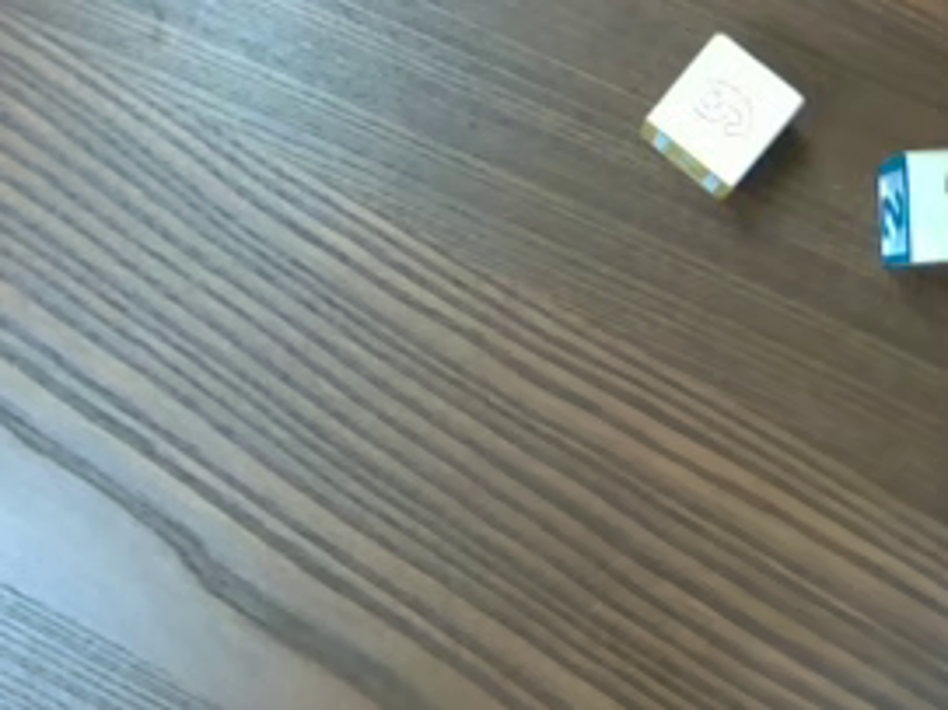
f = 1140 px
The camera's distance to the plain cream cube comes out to 30 centimetres.
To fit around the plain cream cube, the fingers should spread 3 centimetres.
